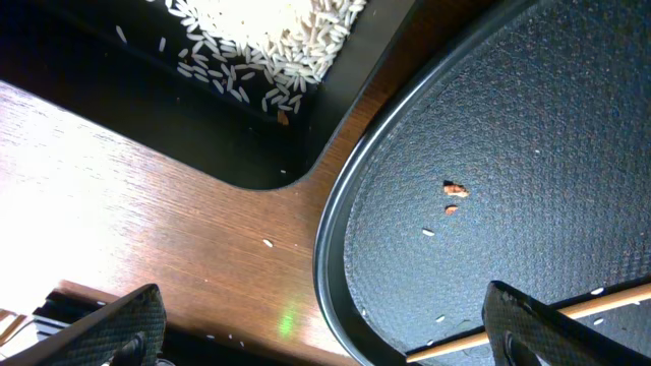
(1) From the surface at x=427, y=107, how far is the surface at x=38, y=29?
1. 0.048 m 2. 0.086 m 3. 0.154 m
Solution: 3
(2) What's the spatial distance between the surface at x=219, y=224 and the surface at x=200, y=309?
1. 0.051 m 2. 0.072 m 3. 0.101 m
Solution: 3
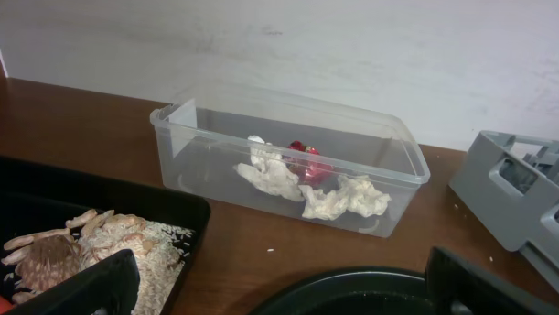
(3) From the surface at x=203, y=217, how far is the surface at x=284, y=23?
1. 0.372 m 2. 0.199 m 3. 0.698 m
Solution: 1
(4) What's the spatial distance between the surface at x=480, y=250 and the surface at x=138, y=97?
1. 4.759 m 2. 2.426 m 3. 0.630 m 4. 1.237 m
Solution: 3
